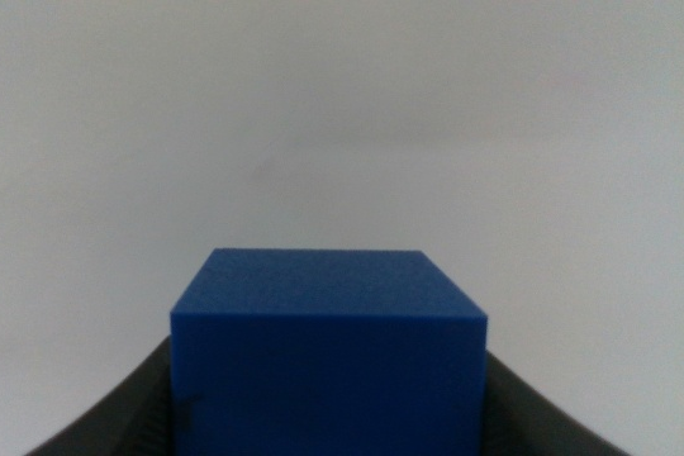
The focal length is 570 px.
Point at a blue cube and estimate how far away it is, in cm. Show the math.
Pixel: (329, 337)
Endpoints: (172, 352), (484, 352)
Span in pixels = 484 − 172 = 312 px
Actual span ≈ 5.6 cm
Depth = focal length × actual span ÷ span in pixels = 570 × 5.6 ÷ 312 = 10.2 cm
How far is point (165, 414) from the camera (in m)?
0.096
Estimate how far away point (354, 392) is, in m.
0.107
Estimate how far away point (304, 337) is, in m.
0.105
